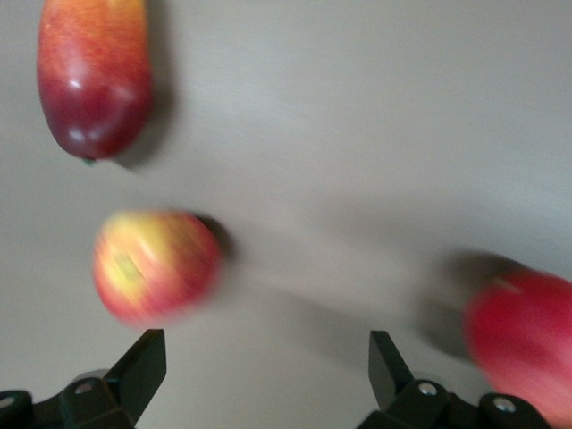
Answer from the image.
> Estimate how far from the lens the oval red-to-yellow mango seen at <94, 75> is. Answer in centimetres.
Measured from the camera, the oval red-to-yellow mango seen at <94, 75> is 18.8 centimetres away.
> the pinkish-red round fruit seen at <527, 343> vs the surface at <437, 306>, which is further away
As for the pinkish-red round fruit seen at <527, 343> and the surface at <437, 306>, the farther away is the surface at <437, 306>.
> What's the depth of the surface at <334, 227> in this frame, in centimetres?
The distance from the camera to the surface at <334, 227> is 23.6 centimetres.
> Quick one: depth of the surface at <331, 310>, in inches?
The depth of the surface at <331, 310> is 9.7 inches.
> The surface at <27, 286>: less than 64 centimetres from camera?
yes
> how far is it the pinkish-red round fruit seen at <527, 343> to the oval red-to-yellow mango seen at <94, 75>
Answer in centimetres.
Straight-line distance, the pinkish-red round fruit seen at <527, 343> to the oval red-to-yellow mango seen at <94, 75>: 27.2 centimetres.
